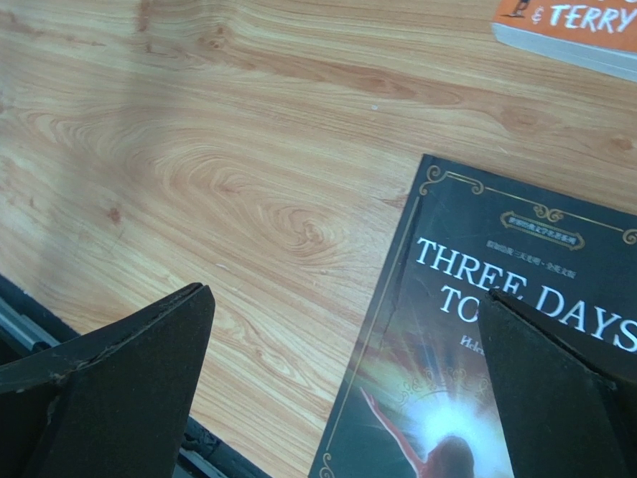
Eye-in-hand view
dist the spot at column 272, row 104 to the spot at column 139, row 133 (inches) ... 5.4
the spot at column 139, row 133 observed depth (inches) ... 15.3
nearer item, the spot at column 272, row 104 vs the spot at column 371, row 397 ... spot at column 371, row 397
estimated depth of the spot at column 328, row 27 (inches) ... 11.7
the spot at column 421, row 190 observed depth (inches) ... 10.2
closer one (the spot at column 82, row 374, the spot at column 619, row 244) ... spot at column 82, row 374
